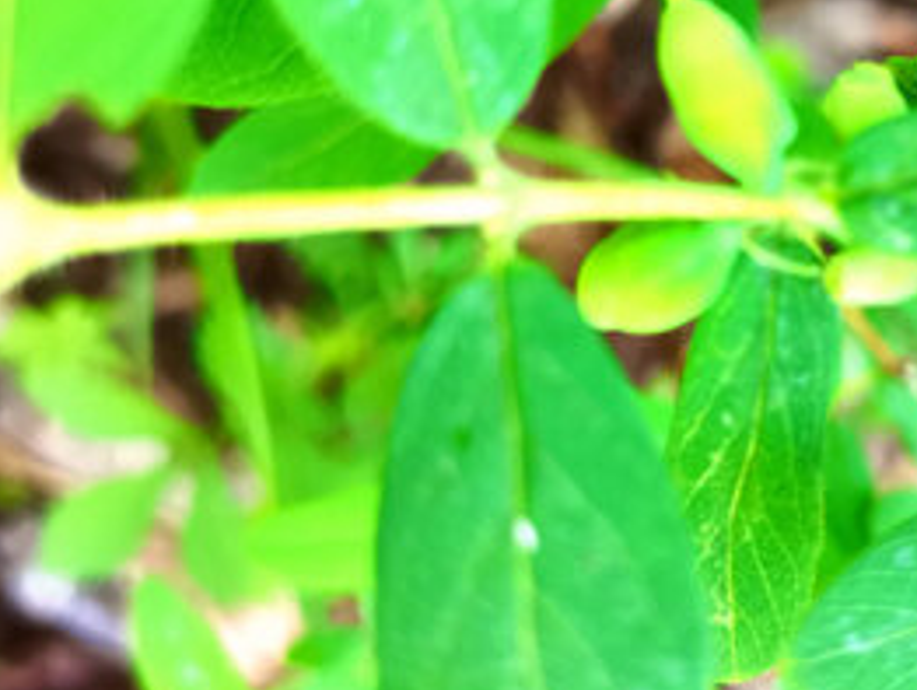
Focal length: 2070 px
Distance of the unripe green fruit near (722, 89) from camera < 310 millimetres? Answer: Yes
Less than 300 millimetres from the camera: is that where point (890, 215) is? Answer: Yes
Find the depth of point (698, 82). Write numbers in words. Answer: One hundred forty-two millimetres
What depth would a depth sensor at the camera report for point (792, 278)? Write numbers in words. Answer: One hundred sixty-four millimetres
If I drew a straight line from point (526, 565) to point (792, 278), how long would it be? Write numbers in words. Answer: Forty millimetres
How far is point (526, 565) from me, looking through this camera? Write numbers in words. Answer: One hundred thirty-four millimetres
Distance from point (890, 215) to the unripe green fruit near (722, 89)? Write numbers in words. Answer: Fifteen millimetres
